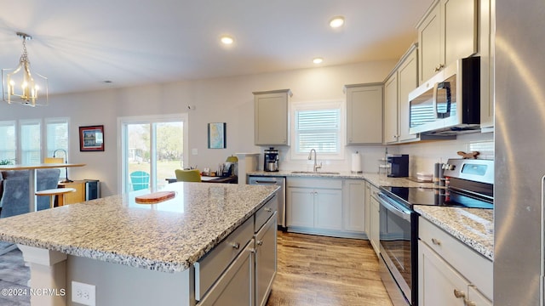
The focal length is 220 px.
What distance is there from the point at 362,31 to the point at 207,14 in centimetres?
179

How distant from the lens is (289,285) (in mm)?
2045

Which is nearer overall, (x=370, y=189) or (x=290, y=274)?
(x=290, y=274)

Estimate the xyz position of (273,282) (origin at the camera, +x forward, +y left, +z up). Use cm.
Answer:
(204, -1, -122)

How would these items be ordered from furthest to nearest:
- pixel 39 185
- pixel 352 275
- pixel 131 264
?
pixel 39 185 → pixel 352 275 → pixel 131 264

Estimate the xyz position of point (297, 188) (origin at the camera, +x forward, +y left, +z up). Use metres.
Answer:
(3.26, -0.38, -0.53)

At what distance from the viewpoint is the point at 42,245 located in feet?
2.53

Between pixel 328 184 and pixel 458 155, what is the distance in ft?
5.05

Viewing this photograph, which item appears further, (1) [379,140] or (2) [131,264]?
(1) [379,140]

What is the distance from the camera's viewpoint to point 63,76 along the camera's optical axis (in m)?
4.05

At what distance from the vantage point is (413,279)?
1.38m

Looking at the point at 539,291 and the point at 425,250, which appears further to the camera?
the point at 425,250

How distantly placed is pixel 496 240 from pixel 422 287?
3.38ft

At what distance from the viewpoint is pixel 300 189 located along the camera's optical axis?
326cm

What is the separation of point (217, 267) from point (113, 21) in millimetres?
2889

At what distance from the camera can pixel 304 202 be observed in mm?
3240

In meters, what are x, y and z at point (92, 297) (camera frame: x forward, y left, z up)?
(0.83, 0.68, -0.55)

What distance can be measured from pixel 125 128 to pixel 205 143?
204cm

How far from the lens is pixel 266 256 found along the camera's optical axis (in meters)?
1.60

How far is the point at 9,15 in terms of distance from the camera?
2262 millimetres

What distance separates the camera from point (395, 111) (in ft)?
9.05

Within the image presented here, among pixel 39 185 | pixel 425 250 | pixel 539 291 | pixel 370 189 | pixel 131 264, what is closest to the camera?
pixel 539 291

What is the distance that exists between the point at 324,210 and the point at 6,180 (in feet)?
14.3
